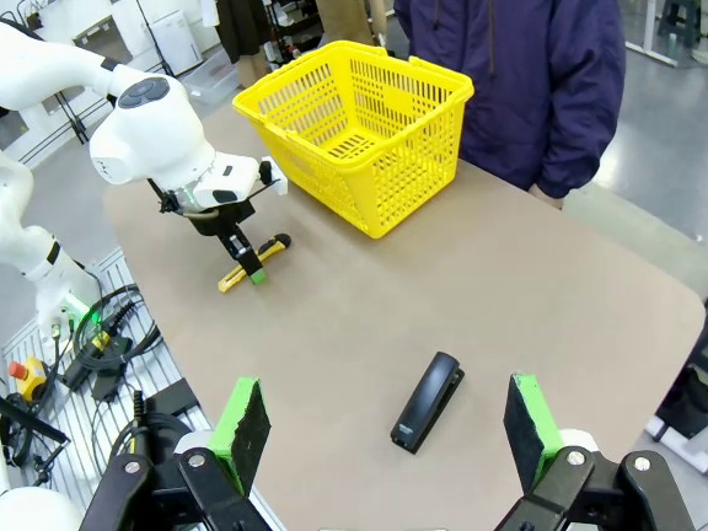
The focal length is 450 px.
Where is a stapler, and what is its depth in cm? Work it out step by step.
Position in the image: (429, 400)
Endpoints: (400, 447), (454, 357)
Size in pixels = √((454 - 400)² + (447 - 357)²) = 105 px
Physical size ≈ 11.8 cm
Distance = focal length × physical size / size in pixels = 450 × 11.8 / 105 = 50.6 cm
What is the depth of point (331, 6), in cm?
202.3
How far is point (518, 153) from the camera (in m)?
0.741
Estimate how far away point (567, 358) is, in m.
0.515
